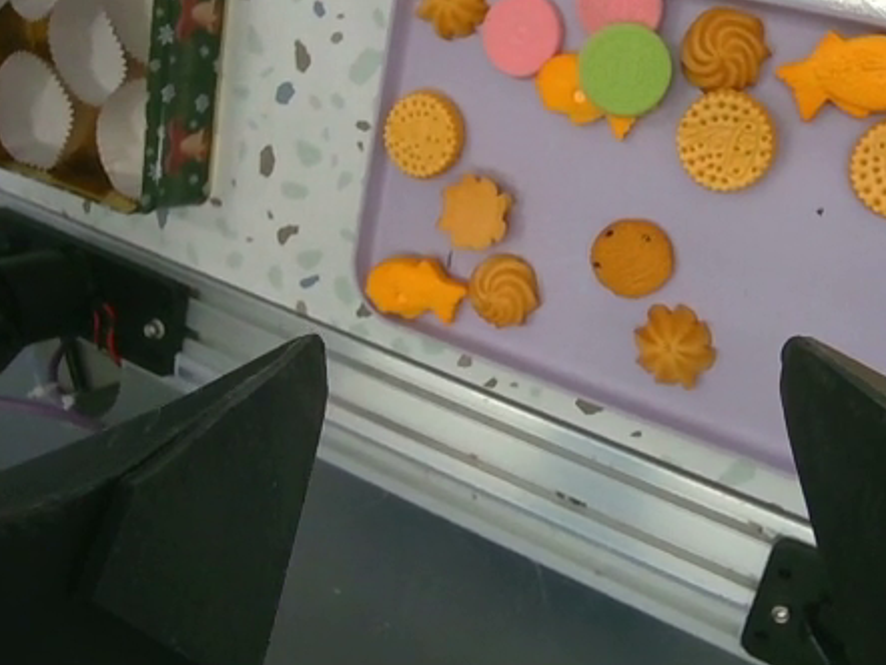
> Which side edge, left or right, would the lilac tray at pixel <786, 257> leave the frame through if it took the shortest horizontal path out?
right
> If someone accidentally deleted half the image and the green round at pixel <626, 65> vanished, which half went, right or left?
right
